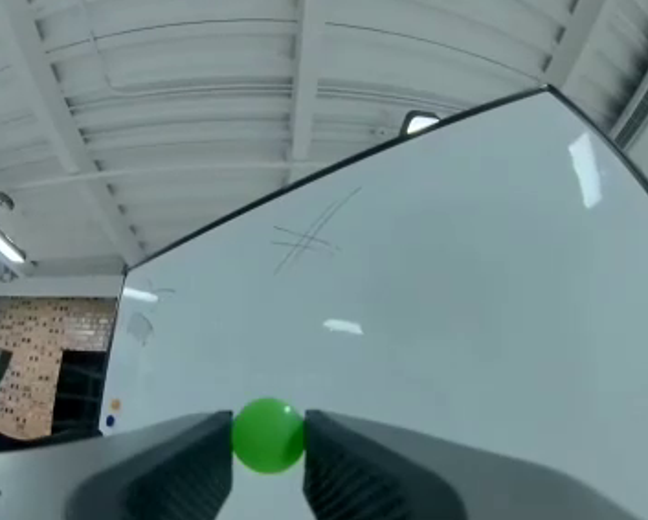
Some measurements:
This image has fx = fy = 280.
Depth check: is point (322,182) in front of point (366,70) from the camera's point of view? Return a boolean.
True
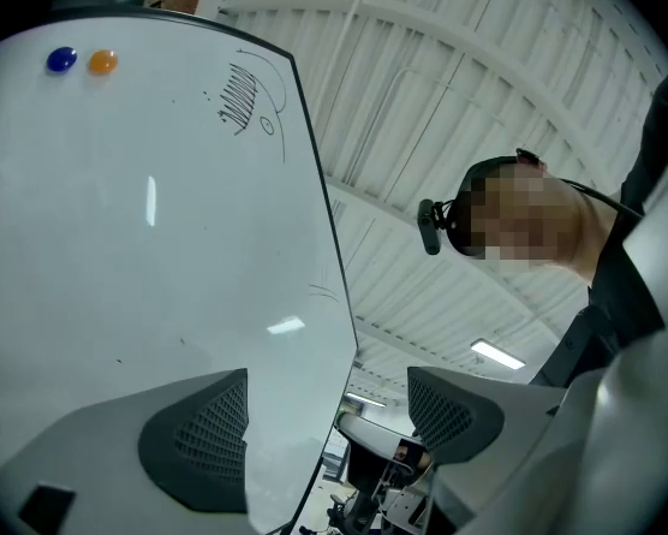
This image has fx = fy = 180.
Depth check: is point (194,191) in front of point (286,342) from the camera's point of view? Return a boolean.
True
